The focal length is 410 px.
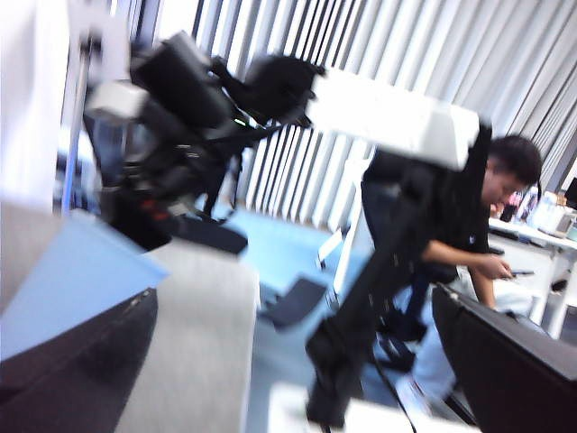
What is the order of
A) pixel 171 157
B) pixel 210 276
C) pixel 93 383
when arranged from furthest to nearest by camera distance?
pixel 210 276, pixel 171 157, pixel 93 383

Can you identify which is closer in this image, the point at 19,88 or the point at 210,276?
the point at 210,276

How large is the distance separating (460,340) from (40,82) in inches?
58.09

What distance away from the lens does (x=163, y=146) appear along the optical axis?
0.360m

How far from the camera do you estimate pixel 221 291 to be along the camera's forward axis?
841 millimetres

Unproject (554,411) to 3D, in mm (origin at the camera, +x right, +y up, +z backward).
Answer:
(51, -39, -81)

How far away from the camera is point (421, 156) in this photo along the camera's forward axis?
0.438 m

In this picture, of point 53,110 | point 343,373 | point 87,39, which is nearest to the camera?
point 343,373

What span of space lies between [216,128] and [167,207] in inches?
3.34

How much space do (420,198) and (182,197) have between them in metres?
0.286

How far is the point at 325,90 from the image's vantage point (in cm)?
40.5

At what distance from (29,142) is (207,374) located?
109.5 cm

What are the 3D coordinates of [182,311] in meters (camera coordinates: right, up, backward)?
(-0.204, -0.172, -0.742)

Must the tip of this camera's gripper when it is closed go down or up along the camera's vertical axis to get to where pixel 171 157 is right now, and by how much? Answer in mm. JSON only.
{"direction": "up", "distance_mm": 79}

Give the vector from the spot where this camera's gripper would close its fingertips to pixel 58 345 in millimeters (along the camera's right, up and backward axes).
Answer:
(-54, -2, 39)

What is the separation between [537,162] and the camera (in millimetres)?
1323

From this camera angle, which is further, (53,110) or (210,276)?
(53,110)

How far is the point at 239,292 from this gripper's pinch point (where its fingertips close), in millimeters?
746

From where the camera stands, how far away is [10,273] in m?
0.698

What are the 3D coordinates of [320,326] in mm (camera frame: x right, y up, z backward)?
(36, -155, -582)

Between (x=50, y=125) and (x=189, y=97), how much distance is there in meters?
1.294

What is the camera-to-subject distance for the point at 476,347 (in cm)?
10.7

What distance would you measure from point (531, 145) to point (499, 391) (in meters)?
1.461

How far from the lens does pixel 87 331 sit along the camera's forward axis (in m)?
0.100

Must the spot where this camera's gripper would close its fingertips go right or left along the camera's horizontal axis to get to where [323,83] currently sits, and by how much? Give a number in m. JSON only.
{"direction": "right", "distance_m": 0.027}

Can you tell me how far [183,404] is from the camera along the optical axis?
55.6 centimetres

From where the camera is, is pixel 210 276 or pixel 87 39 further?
pixel 87 39
